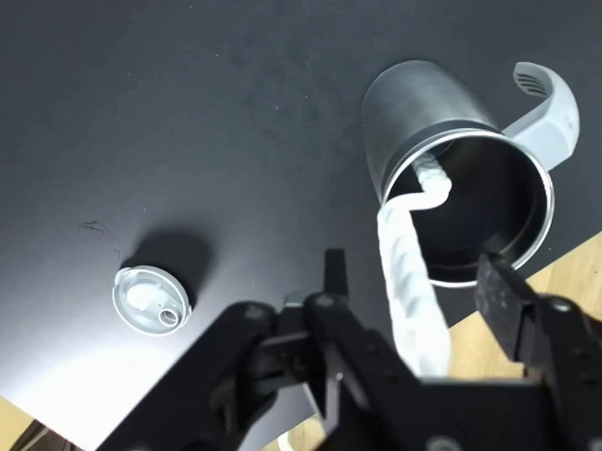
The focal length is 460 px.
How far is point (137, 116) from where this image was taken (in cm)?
45.7

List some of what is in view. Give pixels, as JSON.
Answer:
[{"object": "crooked white stick", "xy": [405, 264]}, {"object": "metal flask", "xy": [420, 99]}]

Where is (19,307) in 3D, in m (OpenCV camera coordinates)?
(-0.339, 0.099, 0.580)

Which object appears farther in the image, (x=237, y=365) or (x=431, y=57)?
(x=431, y=57)

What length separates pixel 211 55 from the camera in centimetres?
42.4

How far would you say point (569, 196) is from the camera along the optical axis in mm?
446

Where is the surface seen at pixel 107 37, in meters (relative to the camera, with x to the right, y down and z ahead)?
(-0.173, -0.169, 0.427)

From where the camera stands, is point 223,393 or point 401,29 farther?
point 401,29

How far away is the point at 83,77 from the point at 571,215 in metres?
0.496

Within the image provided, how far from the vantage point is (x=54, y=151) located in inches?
18.98

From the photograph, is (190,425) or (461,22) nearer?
(190,425)

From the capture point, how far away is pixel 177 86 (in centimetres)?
44.0

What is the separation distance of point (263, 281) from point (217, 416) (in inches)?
17.32

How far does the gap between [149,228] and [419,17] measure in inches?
13.56

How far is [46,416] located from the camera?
0.664m

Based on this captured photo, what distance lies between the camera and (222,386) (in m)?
0.092

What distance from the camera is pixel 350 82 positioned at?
42.1 cm

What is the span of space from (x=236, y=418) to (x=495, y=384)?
0.185ft
